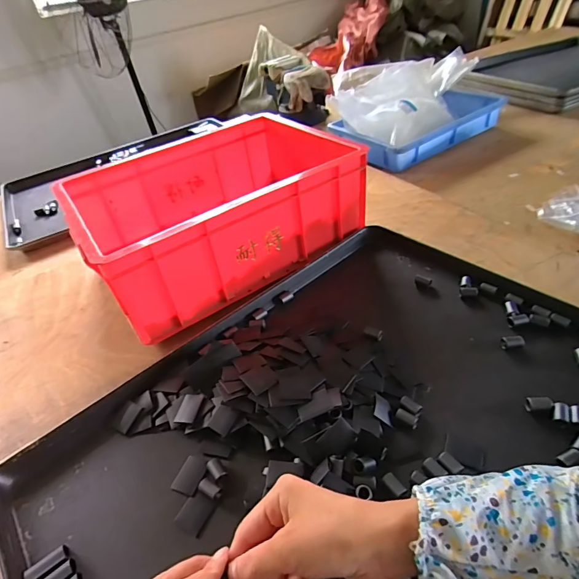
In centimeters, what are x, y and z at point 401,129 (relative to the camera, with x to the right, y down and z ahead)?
(26.2, -37.5, 93.6)

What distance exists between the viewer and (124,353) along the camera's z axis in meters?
0.537

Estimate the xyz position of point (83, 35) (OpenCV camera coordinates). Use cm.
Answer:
(-107.5, -132.1, 207.6)

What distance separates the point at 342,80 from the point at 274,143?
461mm

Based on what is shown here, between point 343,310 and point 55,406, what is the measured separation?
1.244 ft

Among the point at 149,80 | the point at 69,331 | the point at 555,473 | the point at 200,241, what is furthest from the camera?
the point at 149,80

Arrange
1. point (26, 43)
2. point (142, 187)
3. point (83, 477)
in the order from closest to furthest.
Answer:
point (83, 477)
point (142, 187)
point (26, 43)

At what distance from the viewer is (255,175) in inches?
32.36

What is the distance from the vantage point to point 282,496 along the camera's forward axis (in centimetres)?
28.8

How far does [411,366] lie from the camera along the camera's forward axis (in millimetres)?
446

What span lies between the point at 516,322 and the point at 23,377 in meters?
0.632

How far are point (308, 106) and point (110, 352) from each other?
35.77 inches

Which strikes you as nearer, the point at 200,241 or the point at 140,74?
the point at 200,241

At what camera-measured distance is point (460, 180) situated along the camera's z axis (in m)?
0.833

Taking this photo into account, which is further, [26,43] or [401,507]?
[26,43]

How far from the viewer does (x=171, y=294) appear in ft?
1.652

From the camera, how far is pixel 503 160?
874 millimetres

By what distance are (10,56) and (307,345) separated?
2676 millimetres

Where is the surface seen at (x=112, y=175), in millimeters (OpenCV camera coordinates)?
(-293, -188, 657)

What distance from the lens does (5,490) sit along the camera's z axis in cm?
39.5

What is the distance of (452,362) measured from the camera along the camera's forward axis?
45.4 centimetres

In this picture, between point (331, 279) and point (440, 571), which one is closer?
point (440, 571)

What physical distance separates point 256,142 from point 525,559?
0.732 metres
